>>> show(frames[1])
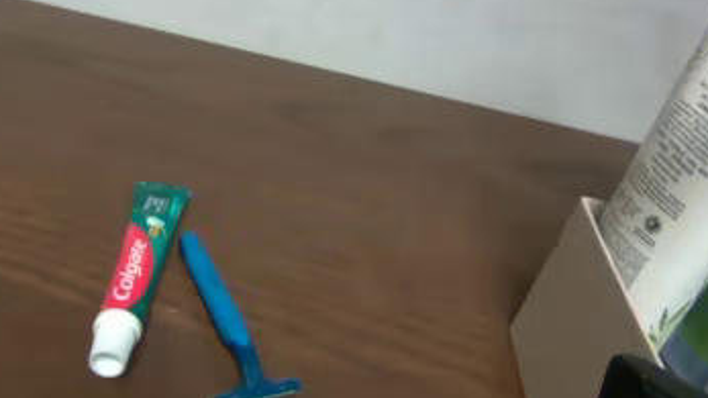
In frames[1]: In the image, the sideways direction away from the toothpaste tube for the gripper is right.
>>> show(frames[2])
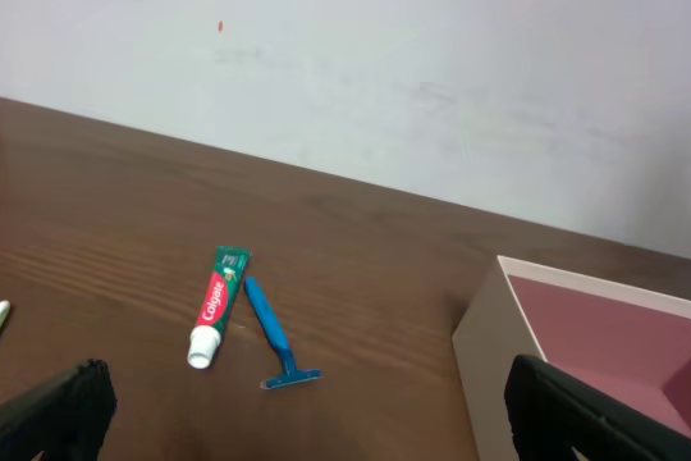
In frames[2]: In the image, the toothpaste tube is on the left.
